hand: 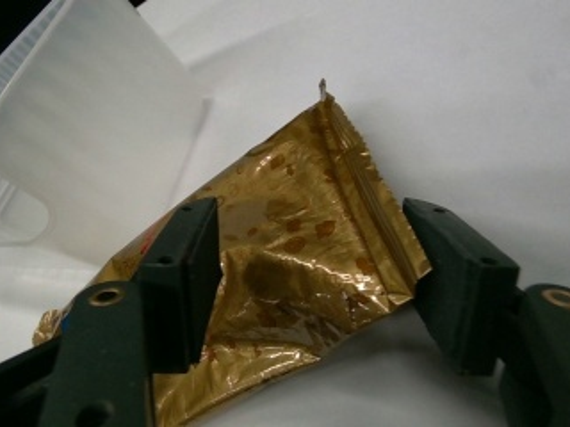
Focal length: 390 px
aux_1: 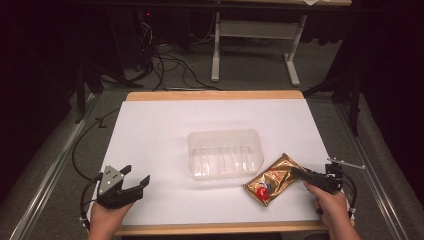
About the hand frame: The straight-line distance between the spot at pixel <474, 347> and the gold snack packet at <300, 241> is 4 cm.
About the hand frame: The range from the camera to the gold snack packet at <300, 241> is 10 cm.
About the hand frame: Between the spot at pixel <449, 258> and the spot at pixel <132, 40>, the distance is 19 cm.
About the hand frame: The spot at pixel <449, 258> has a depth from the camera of 8 cm.
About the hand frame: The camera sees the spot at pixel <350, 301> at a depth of 9 cm.
